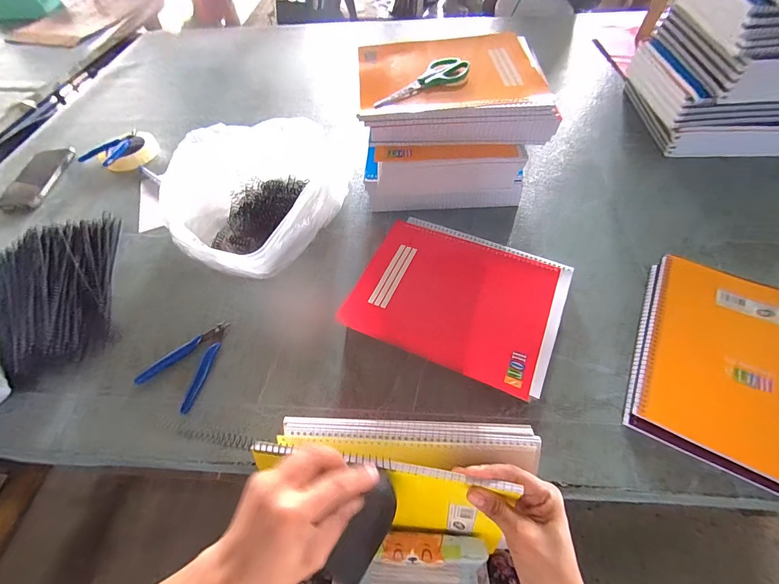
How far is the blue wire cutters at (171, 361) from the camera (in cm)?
44.5
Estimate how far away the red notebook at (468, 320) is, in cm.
45.5
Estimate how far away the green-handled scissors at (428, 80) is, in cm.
47.5
